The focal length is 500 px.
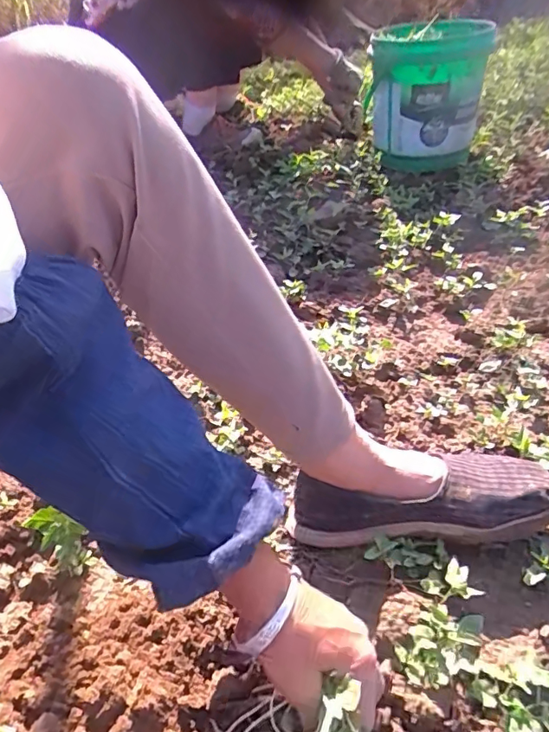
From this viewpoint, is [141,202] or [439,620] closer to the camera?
[141,202]

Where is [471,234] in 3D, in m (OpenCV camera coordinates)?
(0.352, -0.234, 0.893)

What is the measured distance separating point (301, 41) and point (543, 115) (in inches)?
25.41

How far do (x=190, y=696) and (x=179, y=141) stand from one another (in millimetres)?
421

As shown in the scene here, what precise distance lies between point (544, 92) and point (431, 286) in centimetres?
101.8

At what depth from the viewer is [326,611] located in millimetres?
338

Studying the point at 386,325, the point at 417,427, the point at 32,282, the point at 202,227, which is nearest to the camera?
the point at 32,282

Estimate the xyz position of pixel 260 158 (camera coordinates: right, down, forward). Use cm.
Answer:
(-3.5, -50.8, 122.4)

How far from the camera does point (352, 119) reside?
4.070 ft

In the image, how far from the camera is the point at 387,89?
1.01 meters

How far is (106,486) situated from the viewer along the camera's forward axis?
28.2 cm

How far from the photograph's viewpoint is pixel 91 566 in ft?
1.68

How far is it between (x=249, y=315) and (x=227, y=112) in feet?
4.41

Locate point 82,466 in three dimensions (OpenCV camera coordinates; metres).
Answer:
(-0.105, 0.055, 0.275)

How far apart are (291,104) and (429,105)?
59.8 centimetres

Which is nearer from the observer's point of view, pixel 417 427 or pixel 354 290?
pixel 417 427

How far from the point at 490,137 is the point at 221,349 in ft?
3.47

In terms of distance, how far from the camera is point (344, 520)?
18.49 inches

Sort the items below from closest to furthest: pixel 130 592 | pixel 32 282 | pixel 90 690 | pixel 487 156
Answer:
1. pixel 32 282
2. pixel 90 690
3. pixel 130 592
4. pixel 487 156

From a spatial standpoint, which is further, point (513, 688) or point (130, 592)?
point (130, 592)

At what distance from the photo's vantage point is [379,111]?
3.545 feet

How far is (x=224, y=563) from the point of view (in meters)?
0.28

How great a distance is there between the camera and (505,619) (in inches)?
16.56
